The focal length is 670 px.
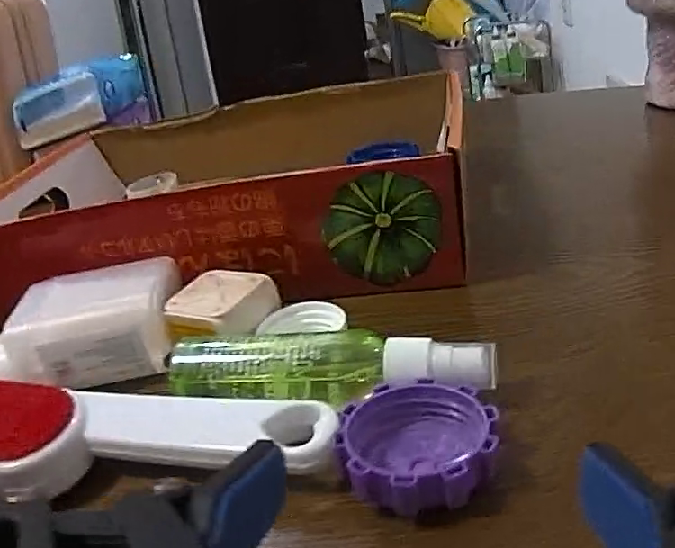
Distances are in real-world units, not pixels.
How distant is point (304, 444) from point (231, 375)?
4.3 cm

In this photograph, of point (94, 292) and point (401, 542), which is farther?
point (94, 292)

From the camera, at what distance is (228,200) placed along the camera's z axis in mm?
336

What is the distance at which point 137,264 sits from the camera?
0.347m

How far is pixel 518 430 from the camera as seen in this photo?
23.3 centimetres

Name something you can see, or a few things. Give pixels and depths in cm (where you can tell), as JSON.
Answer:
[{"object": "green spray bottle", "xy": [289, 363], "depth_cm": 25.2}, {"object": "purple cap", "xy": [419, 444], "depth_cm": 21.9}, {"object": "small beige box", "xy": [221, 304], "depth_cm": 29.9}, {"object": "white lid", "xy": [302, 318]}, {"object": "white translucent case", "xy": [86, 327], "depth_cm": 30.2}]

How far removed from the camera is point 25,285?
0.383m

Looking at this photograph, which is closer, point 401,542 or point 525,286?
point 401,542

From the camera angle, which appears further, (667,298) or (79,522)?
(667,298)

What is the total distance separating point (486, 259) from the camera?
0.361 m

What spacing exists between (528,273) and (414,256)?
0.061 m

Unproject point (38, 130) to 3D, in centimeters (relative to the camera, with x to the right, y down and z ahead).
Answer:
(-30.9, -14.5, 62.7)

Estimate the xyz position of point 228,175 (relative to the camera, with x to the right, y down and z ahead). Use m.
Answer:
(-0.096, -0.086, 0.575)

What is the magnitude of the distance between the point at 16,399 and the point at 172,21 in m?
4.468

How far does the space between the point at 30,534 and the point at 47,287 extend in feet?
0.934

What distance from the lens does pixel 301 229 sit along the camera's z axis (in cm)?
33.9

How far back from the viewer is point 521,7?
2471mm

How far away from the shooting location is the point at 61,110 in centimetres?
62.2
